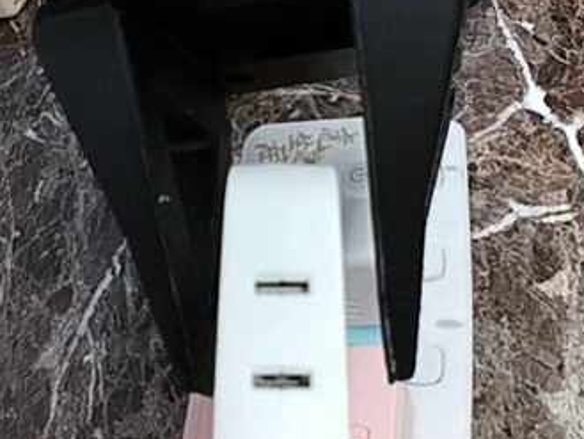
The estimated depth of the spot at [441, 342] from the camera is 0.221 meters.
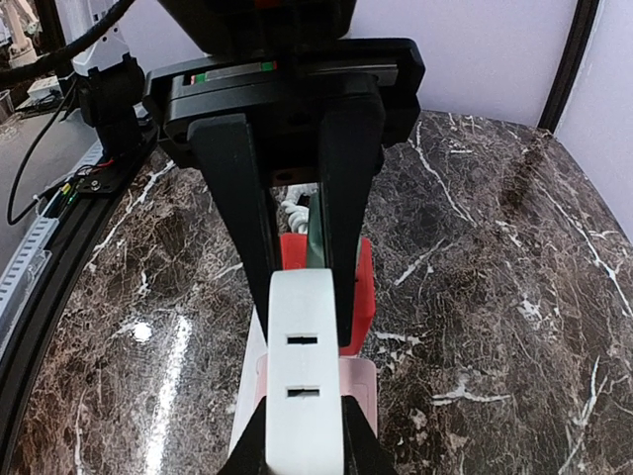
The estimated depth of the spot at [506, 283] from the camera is 0.298 meters.
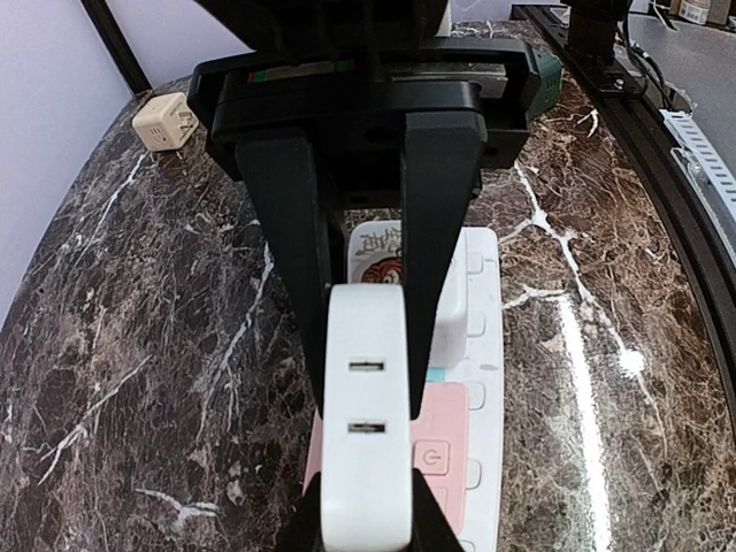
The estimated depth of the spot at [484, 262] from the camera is 0.237 meters.
